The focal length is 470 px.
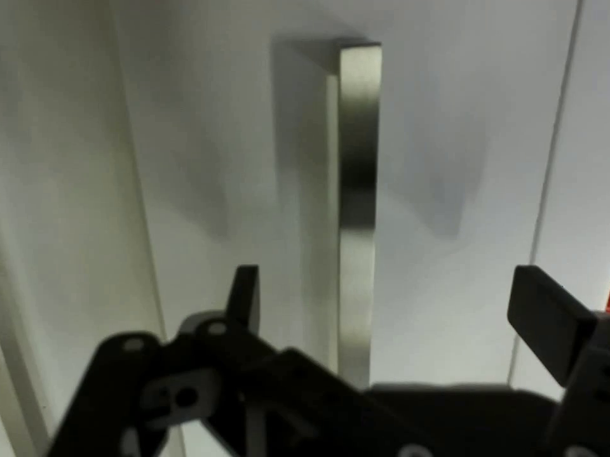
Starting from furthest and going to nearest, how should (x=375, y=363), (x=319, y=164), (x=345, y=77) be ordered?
1. (x=375, y=363)
2. (x=319, y=164)
3. (x=345, y=77)

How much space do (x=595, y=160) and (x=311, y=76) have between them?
0.114m

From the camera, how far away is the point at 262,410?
0.308 feet

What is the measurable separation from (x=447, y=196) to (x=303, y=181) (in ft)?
0.190

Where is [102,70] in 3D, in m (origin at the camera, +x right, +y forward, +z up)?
(-0.084, 0.192, 0.066)

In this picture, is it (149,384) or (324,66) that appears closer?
(149,384)

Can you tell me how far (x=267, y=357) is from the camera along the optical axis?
0.097m

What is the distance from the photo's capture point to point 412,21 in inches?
6.52

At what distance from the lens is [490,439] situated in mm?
83

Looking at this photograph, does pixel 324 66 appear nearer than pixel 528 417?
No

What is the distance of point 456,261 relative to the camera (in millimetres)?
199

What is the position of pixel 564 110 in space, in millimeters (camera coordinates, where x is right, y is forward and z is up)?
(96, 176, 44)

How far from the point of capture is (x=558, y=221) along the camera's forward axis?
0.192m

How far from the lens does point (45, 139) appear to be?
204 millimetres

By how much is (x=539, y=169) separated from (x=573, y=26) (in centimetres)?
5.1

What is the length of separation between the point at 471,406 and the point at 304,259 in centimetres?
10.9

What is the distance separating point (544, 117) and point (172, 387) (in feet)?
0.519

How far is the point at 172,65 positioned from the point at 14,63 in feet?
0.262

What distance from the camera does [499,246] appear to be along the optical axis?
19.5 centimetres

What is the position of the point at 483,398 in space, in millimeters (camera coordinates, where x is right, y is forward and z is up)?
(36, 94, -34)

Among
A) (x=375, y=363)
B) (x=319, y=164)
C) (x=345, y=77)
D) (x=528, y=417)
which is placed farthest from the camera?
(x=375, y=363)

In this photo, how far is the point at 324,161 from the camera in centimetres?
17.8

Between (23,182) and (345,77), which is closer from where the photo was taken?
(345,77)
